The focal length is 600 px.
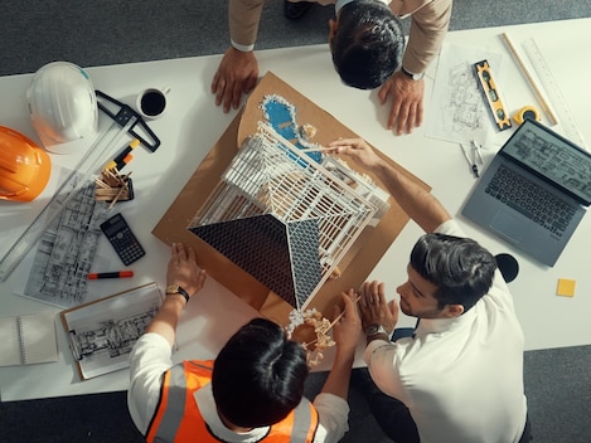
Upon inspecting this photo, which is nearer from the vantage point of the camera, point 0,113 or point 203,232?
point 203,232

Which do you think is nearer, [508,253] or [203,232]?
[203,232]

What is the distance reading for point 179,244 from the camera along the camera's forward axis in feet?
5.60

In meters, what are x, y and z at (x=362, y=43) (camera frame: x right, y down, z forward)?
(0.15, -0.39, 1.30)

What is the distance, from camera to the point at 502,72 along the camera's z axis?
181 cm

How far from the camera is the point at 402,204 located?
1712 millimetres

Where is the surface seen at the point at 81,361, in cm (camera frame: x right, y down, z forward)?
(-59, 39, 171)

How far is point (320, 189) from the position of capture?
151cm

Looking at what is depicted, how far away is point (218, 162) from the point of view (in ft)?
5.78

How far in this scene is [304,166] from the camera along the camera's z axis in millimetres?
1578

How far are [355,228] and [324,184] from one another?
0.15 metres

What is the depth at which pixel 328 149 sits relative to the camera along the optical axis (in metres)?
1.66

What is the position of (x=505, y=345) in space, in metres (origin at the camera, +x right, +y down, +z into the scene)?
(0.56, 0.33, 1.57)

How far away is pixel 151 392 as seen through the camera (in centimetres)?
146

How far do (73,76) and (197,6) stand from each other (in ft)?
3.25

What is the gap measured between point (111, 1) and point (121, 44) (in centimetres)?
18

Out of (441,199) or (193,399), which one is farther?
(441,199)

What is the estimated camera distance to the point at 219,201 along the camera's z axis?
63.4 inches

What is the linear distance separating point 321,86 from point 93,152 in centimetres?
69

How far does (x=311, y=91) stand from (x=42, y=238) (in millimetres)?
885

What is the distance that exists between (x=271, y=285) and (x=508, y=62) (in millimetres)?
1006
